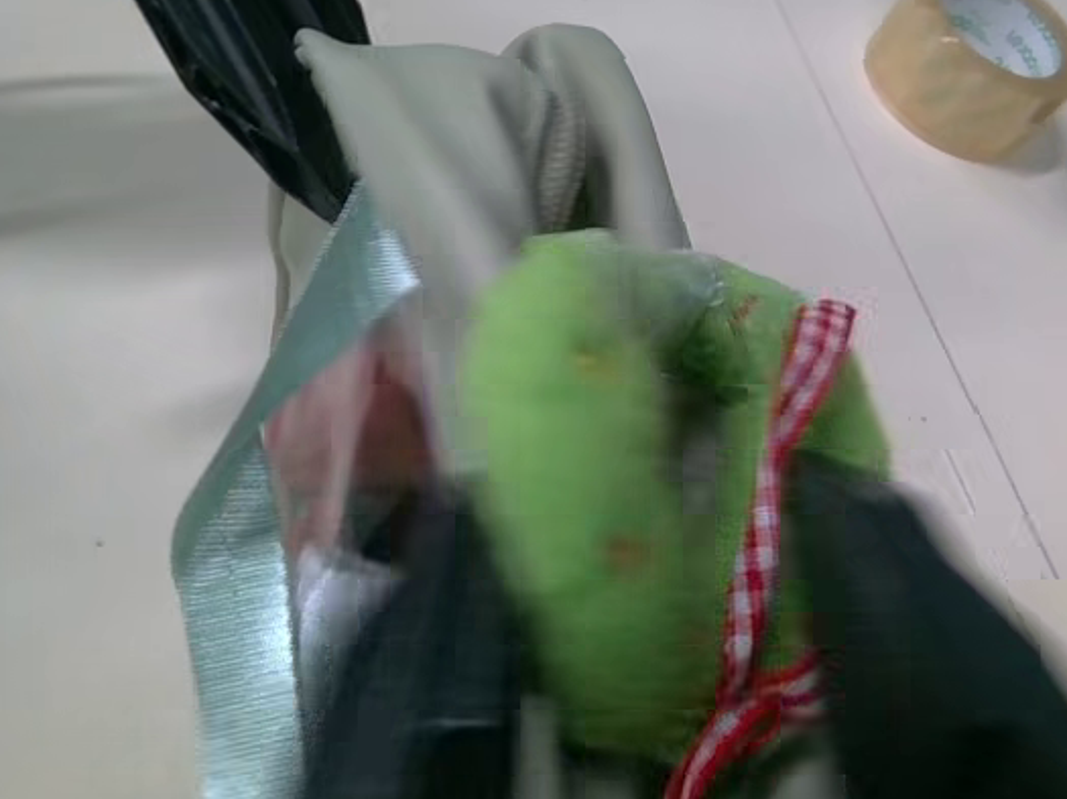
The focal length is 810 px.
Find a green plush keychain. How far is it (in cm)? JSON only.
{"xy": [614, 356], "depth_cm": 8.0}
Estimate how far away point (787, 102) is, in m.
0.407
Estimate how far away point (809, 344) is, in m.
0.096
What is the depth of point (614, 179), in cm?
13.3
